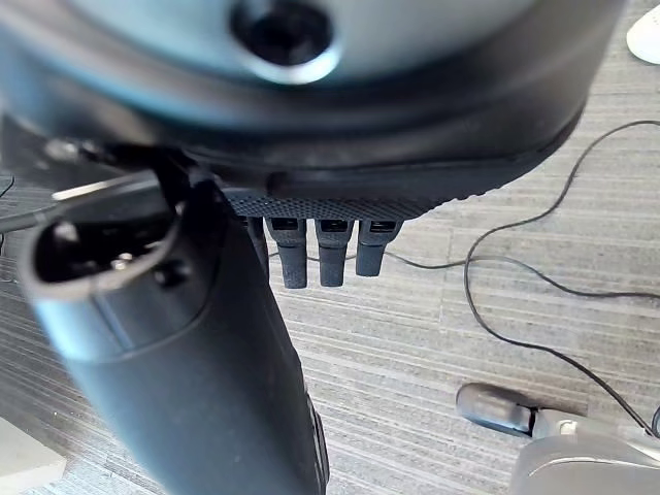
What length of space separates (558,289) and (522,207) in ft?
0.558

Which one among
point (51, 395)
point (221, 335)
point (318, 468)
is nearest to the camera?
point (221, 335)

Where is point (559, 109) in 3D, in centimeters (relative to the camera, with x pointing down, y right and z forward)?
(-2.9, 4.5, 6.1)

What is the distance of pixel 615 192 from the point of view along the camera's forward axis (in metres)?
0.578

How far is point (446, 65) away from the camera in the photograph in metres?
0.050

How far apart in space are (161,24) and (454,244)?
67.3 centimetres

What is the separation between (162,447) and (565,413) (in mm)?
683

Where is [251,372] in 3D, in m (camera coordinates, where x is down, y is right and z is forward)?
(0.023, -0.015, 0.062)

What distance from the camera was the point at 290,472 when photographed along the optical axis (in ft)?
0.242

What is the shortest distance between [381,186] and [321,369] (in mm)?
710

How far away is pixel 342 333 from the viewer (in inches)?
28.36

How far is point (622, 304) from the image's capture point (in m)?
0.541

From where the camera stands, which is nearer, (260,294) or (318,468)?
(260,294)

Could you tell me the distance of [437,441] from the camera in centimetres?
62.2

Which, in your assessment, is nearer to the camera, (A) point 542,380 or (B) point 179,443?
(B) point 179,443

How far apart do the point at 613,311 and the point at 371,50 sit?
2.336ft

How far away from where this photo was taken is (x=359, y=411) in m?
0.676

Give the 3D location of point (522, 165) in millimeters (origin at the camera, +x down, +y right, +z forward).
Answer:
(-21, 44, 71)

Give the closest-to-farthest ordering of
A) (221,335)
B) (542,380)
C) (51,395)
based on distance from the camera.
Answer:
(221,335)
(542,380)
(51,395)

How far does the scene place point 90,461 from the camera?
3.450 ft

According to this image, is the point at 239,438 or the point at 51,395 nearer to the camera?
the point at 239,438

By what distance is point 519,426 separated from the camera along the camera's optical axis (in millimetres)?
546

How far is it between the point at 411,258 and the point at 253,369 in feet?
2.087
